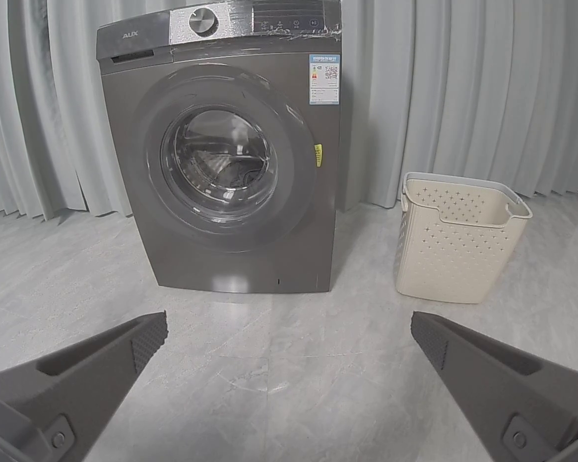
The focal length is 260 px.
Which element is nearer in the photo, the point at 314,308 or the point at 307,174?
the point at 307,174

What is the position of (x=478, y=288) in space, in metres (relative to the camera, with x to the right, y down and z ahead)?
(0.600, 0.203, 0.719)

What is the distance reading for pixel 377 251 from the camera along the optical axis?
1.050 meters

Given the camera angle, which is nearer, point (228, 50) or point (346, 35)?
point (228, 50)

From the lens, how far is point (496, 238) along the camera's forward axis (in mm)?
620

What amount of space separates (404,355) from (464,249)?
34.2cm

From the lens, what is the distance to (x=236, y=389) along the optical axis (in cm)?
60.3

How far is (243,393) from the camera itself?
59.7 centimetres

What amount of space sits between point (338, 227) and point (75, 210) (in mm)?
1600

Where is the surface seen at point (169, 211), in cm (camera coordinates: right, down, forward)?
(-32.9, -4.7, 67.2)

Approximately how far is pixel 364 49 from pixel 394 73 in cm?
17.6

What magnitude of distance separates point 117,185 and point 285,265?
1.033 meters

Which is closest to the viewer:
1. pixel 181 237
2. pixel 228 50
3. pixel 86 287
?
pixel 228 50

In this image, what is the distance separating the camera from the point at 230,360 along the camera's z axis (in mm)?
673

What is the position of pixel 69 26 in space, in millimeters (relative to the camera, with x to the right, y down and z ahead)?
(-1057, -919, 728)

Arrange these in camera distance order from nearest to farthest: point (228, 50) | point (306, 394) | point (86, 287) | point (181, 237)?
1. point (228, 50)
2. point (306, 394)
3. point (181, 237)
4. point (86, 287)

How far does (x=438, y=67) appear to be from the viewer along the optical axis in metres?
0.914

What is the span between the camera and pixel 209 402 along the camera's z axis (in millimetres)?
569

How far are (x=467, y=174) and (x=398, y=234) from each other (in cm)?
58.4

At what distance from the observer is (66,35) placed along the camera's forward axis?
2.450 ft

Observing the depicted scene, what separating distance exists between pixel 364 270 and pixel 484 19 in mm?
1304

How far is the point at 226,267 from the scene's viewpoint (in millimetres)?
796
